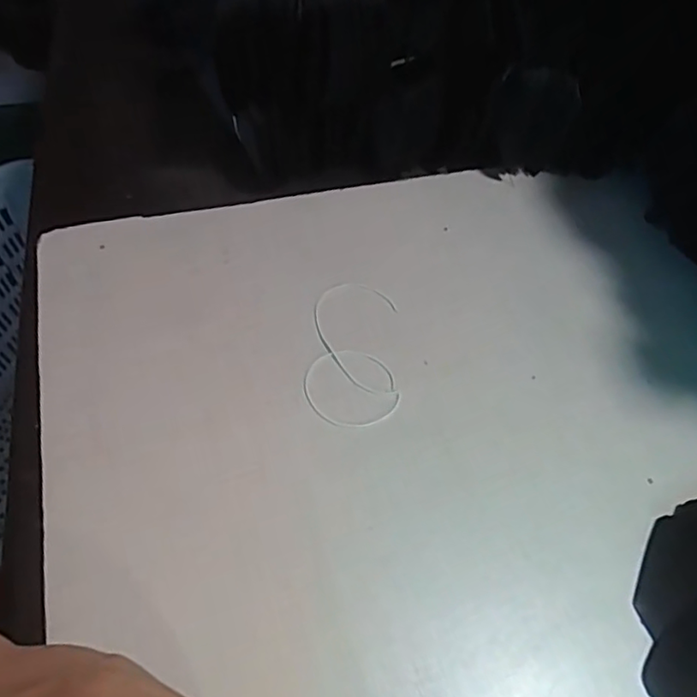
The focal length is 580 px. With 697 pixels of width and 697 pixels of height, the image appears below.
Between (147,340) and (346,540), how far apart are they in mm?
177

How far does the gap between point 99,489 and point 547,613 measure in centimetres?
24.7

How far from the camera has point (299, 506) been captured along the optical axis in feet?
1.067

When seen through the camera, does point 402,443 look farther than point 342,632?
Yes

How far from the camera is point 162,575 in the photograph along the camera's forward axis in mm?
300

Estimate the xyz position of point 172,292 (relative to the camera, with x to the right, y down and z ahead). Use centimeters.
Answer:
(-11.8, -3.8, 39.3)

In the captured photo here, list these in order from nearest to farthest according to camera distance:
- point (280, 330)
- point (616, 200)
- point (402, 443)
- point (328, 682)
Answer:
point (328, 682), point (402, 443), point (280, 330), point (616, 200)

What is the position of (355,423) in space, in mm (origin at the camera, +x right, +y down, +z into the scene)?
(4, 45, 354)

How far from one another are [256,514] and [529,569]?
5.93 inches

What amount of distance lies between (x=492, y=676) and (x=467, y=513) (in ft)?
0.263

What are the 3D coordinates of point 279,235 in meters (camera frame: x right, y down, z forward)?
(-0.051, -0.085, 0.435)

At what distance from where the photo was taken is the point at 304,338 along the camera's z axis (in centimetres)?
38.3

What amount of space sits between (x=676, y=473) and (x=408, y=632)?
188mm

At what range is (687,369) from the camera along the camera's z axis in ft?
1.296

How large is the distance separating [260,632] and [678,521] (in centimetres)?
23.7

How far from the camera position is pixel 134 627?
28.2 centimetres

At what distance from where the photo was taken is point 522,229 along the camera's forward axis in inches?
17.97

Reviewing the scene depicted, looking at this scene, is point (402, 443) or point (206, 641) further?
point (402, 443)

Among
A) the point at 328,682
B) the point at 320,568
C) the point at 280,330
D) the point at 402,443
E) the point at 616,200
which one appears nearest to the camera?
the point at 328,682

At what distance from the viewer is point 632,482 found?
13.59 inches

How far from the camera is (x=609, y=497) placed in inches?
13.38

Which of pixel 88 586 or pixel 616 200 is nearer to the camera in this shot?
pixel 88 586

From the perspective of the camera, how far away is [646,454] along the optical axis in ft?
1.170
